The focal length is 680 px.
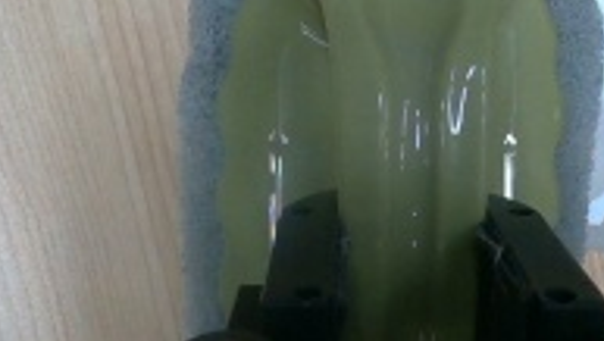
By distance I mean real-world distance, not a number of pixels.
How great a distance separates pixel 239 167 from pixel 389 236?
1.21 inches

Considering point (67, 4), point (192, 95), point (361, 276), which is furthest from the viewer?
point (67, 4)

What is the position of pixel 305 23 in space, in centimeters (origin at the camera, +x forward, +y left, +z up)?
(10.3, -0.1, 2.2)

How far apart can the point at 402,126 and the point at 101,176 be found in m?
0.12

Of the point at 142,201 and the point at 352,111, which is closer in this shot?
the point at 352,111

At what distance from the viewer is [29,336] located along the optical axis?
185mm

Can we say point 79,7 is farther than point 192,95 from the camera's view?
Yes

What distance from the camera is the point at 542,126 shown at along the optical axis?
115 mm

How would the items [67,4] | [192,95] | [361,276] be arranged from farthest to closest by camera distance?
[67,4], [192,95], [361,276]

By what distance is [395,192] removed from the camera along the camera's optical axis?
0.308 feet

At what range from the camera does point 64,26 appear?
0.19m

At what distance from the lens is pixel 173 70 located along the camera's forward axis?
194 mm

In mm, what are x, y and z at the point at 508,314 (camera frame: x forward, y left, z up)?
(80, -25, -17)

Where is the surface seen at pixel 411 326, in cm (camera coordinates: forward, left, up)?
(9.4, -1.6, -2.2)

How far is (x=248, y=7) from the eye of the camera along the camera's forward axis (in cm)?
10.9

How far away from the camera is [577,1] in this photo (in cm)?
11.8

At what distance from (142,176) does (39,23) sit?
4.8 cm

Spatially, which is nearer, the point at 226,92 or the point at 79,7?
the point at 226,92

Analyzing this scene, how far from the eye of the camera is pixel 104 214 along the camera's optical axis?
19.0 centimetres

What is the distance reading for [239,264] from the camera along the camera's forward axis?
0.385 ft

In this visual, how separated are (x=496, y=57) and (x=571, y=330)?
1.69 inches
